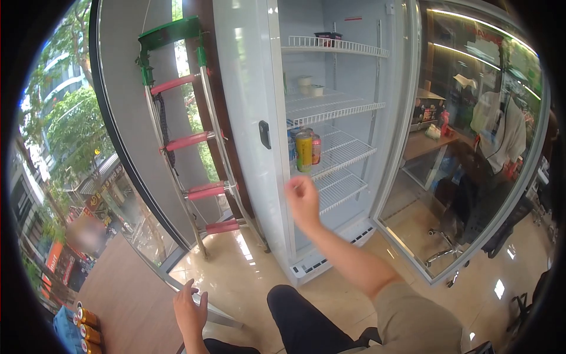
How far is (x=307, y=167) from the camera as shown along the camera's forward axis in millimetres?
674

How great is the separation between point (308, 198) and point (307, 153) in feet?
0.824

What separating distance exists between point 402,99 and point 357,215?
72.0 cm

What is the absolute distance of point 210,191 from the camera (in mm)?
951

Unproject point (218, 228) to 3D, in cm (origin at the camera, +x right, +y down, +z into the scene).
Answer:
(-44.7, 32.2, 110.0)

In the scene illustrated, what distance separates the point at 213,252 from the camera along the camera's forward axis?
4.053ft

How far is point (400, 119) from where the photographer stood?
2.059 ft

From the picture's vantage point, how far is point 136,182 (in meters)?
0.808

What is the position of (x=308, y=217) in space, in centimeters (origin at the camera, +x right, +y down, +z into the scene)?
(5.0, 8.7, 40.9)

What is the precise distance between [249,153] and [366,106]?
23.16 inches

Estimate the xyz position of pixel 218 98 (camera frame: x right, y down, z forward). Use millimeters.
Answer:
(-373, -436, 860)

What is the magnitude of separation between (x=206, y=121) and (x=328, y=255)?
77.6cm

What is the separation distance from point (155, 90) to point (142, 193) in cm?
63.6

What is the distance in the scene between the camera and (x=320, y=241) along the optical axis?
0.403 metres

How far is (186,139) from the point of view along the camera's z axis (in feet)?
2.482

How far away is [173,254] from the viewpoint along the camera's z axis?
3.922 ft

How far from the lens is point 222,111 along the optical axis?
937mm
